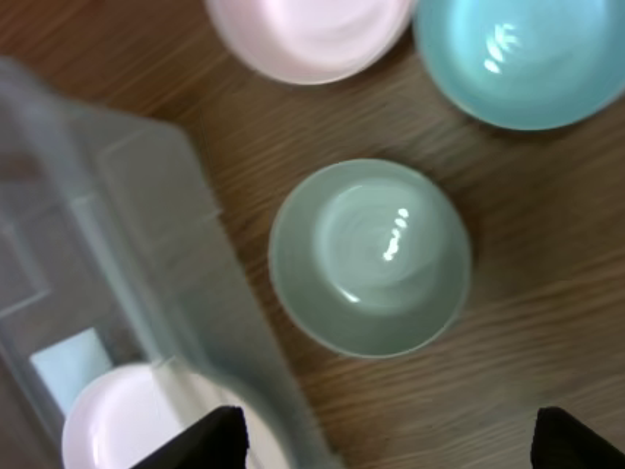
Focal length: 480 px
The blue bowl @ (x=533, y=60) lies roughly 0.258 m from the fingertips.
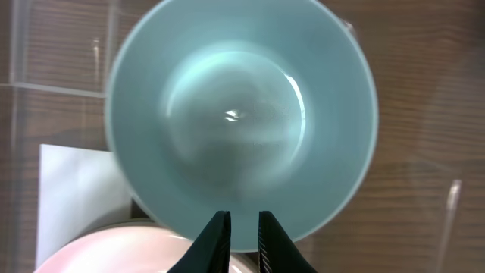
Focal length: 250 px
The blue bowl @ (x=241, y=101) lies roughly 0.095 m from the fingertips.
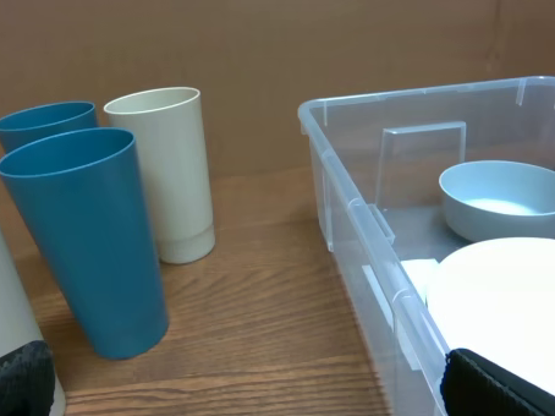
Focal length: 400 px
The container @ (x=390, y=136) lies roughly 0.394 m from the fingertips.
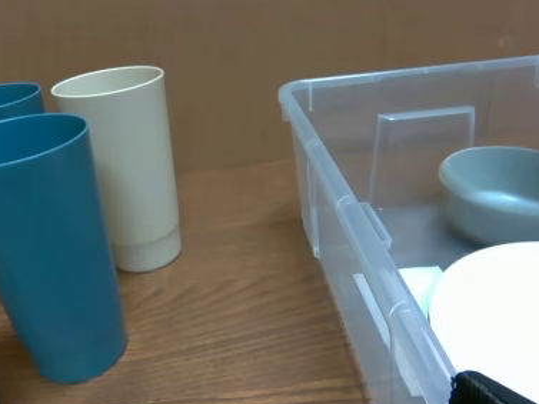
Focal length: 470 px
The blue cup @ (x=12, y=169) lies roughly 0.182 m from the fingertips.
